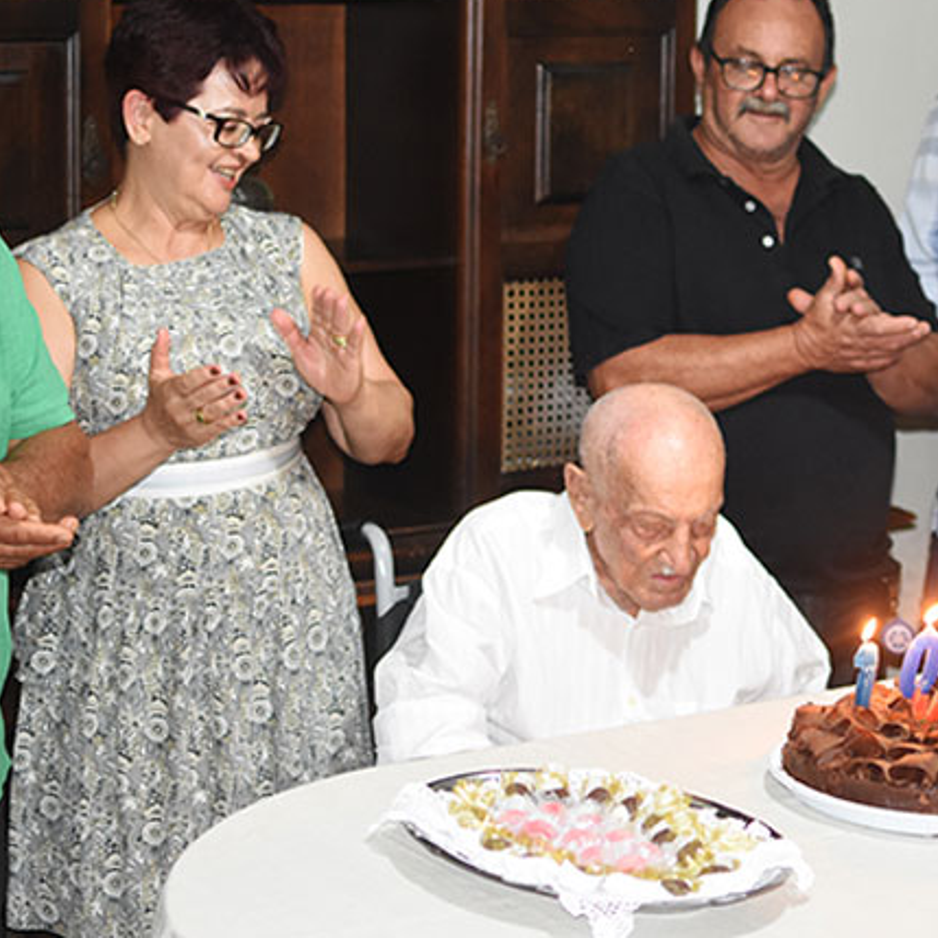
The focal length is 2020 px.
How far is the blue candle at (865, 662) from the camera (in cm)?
213.7
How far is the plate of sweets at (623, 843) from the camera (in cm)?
186.3
